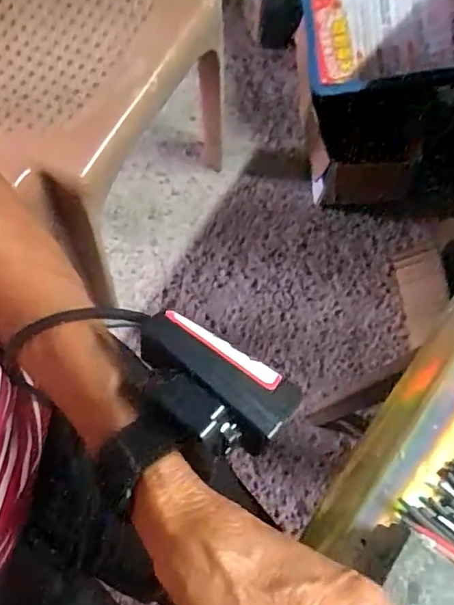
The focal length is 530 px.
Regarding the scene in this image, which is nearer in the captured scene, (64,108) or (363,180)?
(64,108)

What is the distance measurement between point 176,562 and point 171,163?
2.971 ft

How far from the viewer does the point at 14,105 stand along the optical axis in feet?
1.916

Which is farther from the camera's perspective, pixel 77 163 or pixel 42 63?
pixel 42 63

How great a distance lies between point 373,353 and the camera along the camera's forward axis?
92.9 centimetres

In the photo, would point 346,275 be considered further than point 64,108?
Yes

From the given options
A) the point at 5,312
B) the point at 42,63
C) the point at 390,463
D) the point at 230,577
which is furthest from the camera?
the point at 42,63

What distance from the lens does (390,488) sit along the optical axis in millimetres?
362

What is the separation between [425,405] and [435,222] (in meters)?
0.653

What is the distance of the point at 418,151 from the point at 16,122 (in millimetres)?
657

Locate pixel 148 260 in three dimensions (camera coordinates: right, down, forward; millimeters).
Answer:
(-152, -70, 983)

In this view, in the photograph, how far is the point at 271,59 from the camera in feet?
3.568

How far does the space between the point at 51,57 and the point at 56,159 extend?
0.140 metres

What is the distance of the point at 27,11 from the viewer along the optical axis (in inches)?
25.10

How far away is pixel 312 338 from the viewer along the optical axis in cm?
93.5

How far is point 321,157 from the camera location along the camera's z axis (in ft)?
3.259

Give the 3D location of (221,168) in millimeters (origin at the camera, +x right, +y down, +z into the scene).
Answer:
(-17, -232, 1000)

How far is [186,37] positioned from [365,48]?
0.448 metres

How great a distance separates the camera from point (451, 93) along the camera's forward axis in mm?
884

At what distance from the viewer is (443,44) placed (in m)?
0.927

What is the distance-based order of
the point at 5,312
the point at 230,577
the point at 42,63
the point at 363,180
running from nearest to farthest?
the point at 230,577 < the point at 5,312 < the point at 42,63 < the point at 363,180

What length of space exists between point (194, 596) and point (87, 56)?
595 mm

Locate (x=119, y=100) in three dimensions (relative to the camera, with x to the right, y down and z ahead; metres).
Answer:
(-0.117, -0.206, 0.578)
